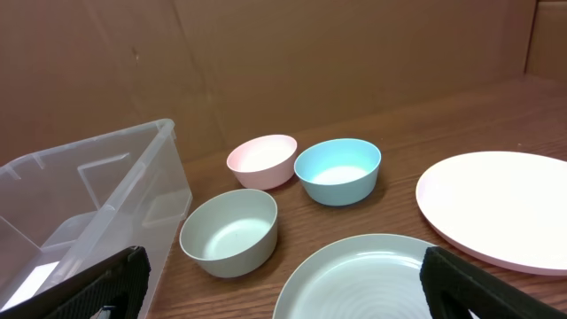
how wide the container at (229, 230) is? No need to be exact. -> ~12 centimeters
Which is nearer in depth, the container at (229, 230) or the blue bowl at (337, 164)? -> the container
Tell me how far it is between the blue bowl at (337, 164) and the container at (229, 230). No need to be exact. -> ~20 centimeters
